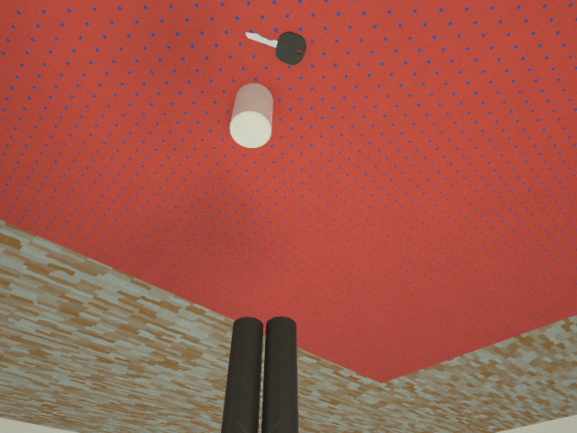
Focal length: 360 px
(1) How far into the scene is the key @ <284, 46>, counting from the camera (centimetres)?
Solution: about 33.5 cm
(2) I'd like to know which is nearer the camera: the surface at <444, 335> or the surface at <517, 33>.
Solution: the surface at <517, 33>
(3) Which one's further back, the cylinder @ <251, 115> or the surface at <46, 275>?
Solution: the surface at <46, 275>
